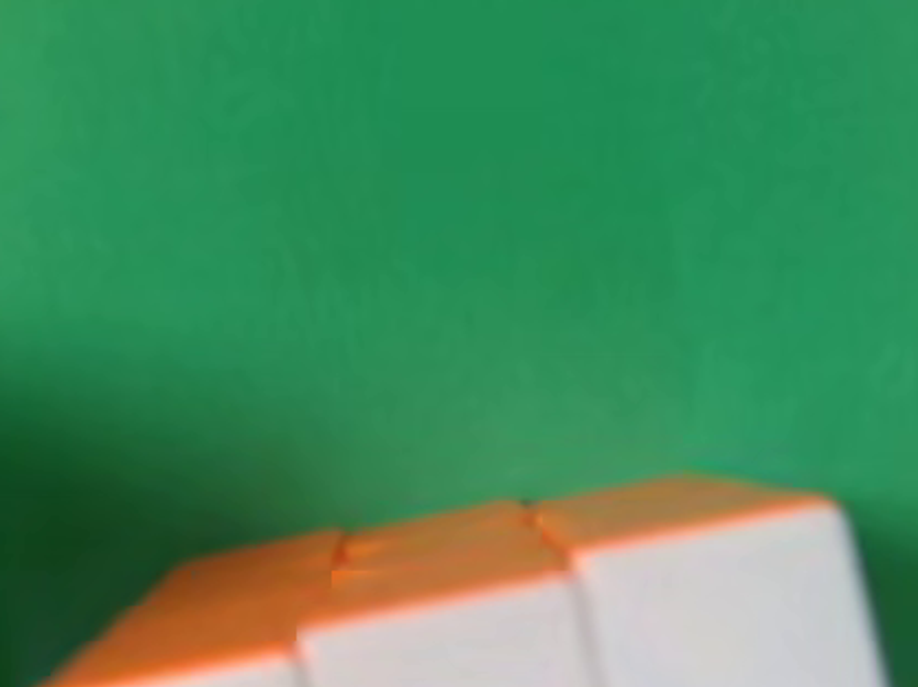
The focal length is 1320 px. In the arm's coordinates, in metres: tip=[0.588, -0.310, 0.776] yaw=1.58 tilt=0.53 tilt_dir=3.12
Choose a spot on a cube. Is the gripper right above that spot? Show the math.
Cube: pixel (512, 661)
Going straight down, the gripper lands at: (448, 602)
Offset right in the image ≈ 0.003 m
Offset up in the image ≈ -0.001 m
Image right, in the arm's axes = (cos(yaw), sin(yaw)) = (cos(1.58), sin(1.58)) = (-0.009, 1.000)
Image up, in the arm's axes = (-sin(yaw), cos(yaw)) = (-1.000, -0.009)
Move = offset right × image right + offset up × image up = 0.003 × (-0.009, 1.000) + (-0.001) × (-1.000, -0.009) = (0.001, 0.003) m
Goal = tip + move = (0.588, -0.310) + (0.001, 0.003) = (0.589, -0.307) m
Distance to move = √(0.001² + 0.003²) = 0.003 m
Lined up (within 0.02 m)? 0.003 < 0.02, so yes
